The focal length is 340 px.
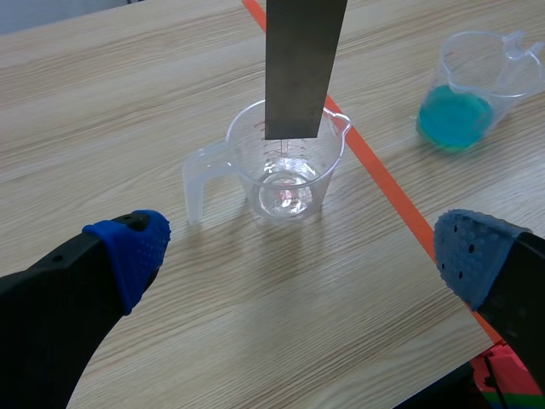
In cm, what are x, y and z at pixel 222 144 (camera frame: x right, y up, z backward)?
(-4.0, 5.0, -25.3)

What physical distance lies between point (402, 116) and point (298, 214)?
0.185m

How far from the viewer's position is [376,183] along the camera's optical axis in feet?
1.140

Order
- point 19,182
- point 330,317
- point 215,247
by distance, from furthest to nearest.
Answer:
1. point 19,182
2. point 215,247
3. point 330,317

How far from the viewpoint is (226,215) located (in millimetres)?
328

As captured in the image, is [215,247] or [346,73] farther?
[346,73]

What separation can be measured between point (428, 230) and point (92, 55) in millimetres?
456

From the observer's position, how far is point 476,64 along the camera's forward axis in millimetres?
339

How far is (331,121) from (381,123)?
0.141m

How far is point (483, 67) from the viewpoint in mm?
340

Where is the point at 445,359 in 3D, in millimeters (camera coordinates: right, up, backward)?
(140, -122, -272)

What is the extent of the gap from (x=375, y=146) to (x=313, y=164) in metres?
0.088

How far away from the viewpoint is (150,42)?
442 mm

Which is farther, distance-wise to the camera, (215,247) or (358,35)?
(358,35)

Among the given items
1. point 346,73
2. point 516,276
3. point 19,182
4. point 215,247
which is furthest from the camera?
point 346,73

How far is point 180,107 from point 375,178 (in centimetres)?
23.6

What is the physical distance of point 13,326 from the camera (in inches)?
2.40

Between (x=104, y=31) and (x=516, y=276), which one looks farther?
(x=104, y=31)

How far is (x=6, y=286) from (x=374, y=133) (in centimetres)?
37.0

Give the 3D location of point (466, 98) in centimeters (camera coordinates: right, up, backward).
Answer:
(18.2, 10.7, -31.6)

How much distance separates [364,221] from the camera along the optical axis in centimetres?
32.7

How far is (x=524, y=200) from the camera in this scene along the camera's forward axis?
1.117 ft

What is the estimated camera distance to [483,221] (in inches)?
3.50
